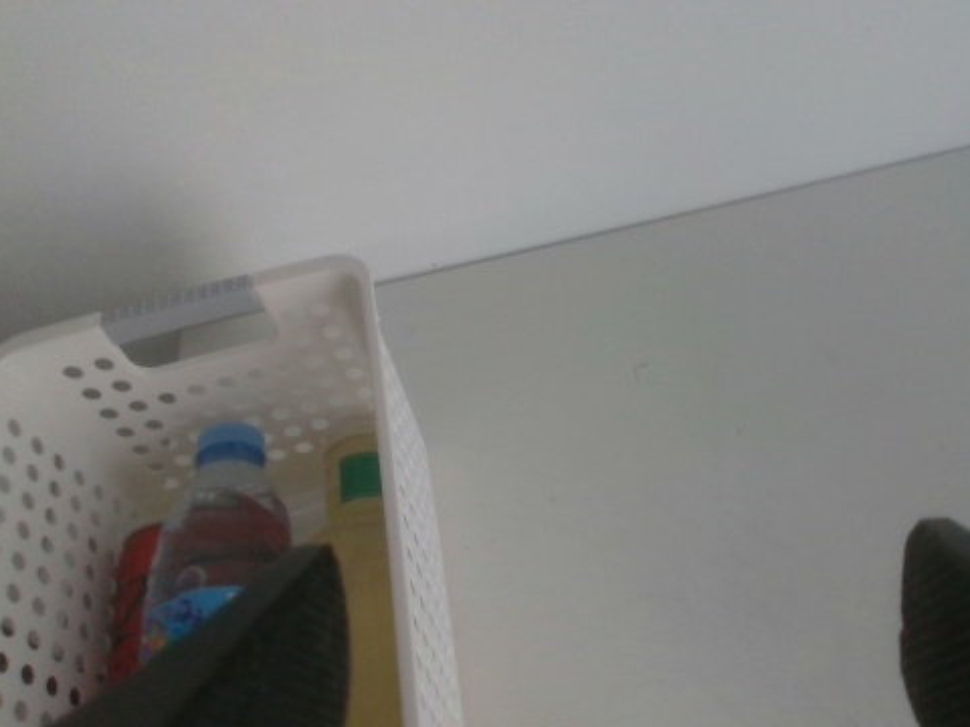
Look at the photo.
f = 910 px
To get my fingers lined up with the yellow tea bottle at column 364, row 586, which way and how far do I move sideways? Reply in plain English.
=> Something like 11.5 cm left.
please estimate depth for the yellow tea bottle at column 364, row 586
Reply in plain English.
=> Around 42.6 cm.
